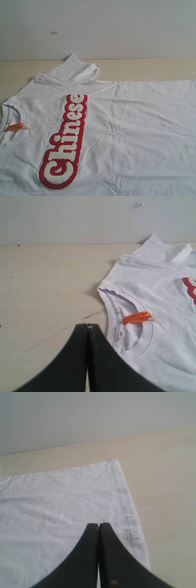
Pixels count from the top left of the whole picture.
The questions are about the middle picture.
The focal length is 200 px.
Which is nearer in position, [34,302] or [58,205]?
[34,302]

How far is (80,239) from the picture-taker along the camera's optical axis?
65.6 centimetres

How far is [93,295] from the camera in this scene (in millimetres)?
442

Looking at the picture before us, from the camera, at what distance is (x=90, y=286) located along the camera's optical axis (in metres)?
0.47

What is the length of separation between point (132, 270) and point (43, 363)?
1.070 feet

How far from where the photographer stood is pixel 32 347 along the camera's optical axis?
12.80 inches

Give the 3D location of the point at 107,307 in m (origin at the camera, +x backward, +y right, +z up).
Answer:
(-0.407, 0.019, -0.027)

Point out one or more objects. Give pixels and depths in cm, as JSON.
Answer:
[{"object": "collar", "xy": [119, 318], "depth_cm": 38.1}]

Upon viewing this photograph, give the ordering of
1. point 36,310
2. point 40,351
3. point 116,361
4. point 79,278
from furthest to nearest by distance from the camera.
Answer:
point 79,278, point 36,310, point 40,351, point 116,361

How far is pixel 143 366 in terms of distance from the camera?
303mm

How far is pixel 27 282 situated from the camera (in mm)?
480

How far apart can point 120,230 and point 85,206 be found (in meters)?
0.14

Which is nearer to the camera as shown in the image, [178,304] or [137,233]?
[178,304]

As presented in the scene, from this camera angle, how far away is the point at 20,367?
29.6cm

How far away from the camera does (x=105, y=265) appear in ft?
1.81

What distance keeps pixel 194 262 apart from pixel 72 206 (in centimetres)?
38.1

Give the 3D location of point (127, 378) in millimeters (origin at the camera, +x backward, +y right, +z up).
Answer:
(-67, 9, -27)

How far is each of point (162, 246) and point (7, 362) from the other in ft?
1.82
